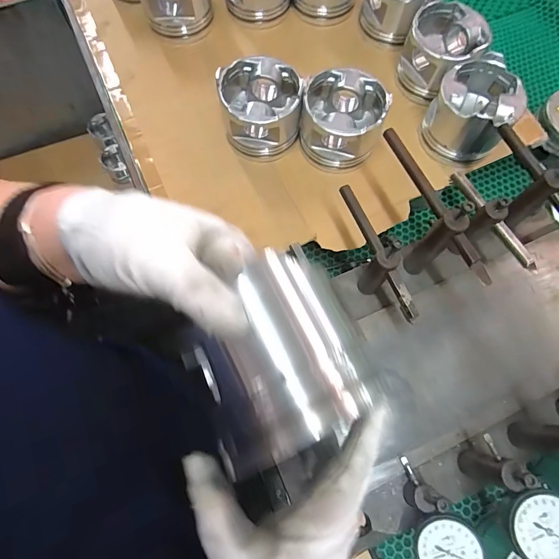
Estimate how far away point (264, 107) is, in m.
0.41
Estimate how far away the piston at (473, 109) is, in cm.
45.8
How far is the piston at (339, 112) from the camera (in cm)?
44.9
